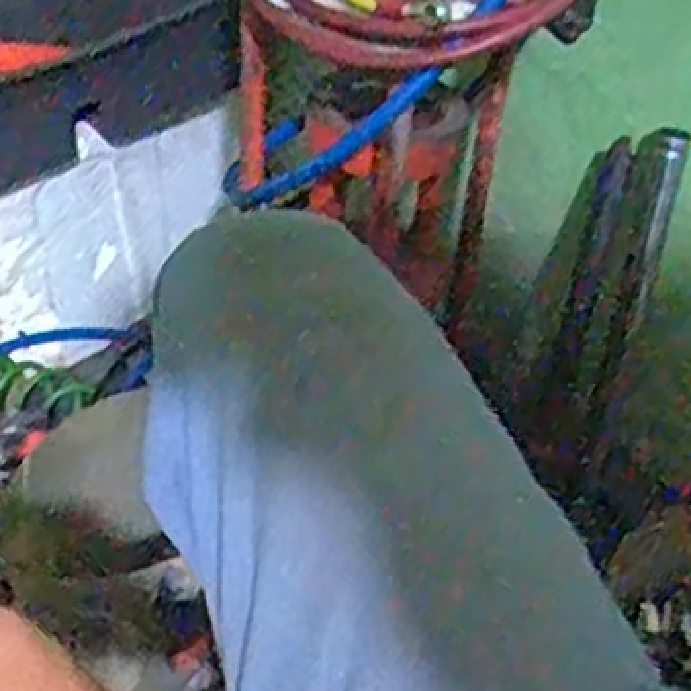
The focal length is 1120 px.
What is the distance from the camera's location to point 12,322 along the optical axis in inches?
40.73

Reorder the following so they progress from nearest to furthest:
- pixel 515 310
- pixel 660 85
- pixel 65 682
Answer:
pixel 65 682 → pixel 660 85 → pixel 515 310

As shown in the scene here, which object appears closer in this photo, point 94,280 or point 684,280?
point 684,280

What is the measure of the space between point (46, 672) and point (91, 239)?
67.8cm

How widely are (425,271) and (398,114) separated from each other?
0.712 ft

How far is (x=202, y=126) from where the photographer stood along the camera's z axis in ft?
3.461

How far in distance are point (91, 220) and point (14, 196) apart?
0.087m

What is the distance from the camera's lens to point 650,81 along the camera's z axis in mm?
795

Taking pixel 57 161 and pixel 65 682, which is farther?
pixel 57 161

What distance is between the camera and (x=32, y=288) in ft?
3.314

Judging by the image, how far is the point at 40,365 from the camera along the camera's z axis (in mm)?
1067

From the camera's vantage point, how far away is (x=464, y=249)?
889mm

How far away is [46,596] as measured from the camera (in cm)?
78.5

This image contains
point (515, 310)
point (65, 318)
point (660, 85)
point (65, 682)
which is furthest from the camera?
point (65, 318)

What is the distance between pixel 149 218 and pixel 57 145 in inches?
5.08

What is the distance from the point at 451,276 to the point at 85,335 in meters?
0.375

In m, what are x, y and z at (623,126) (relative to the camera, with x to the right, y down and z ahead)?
(0.214, -0.169, 0.862)

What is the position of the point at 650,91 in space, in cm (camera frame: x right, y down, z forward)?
(22.1, -18.4, 80.9)

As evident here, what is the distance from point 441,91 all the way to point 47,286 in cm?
43.2

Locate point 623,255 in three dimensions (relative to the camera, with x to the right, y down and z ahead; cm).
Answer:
(21.7, -7.1, 88.0)

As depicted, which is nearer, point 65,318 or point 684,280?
point 684,280

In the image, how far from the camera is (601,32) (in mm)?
782

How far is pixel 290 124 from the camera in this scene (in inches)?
32.18
